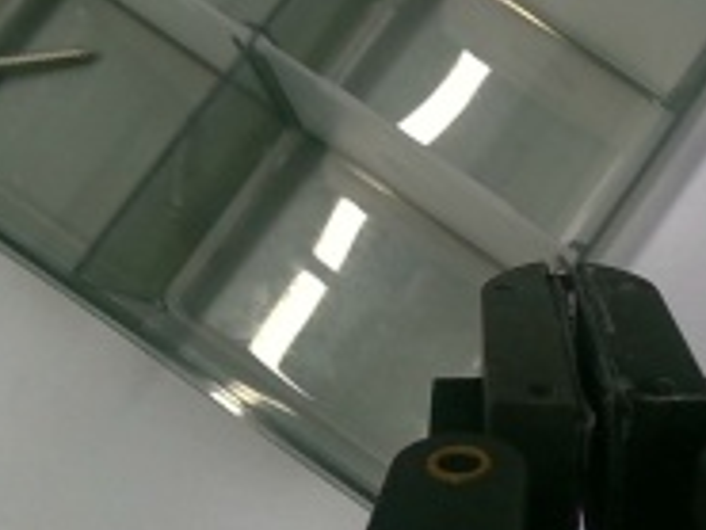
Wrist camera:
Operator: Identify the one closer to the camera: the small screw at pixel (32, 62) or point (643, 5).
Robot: point (643, 5)
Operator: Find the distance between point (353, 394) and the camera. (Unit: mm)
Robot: 171 millimeters
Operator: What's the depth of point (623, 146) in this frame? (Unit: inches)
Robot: 6.8 inches
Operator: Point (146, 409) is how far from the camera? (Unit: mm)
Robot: 176 millimeters
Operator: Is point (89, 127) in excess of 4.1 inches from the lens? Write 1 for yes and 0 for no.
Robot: 1
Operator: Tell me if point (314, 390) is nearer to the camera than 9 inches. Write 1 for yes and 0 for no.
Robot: 1
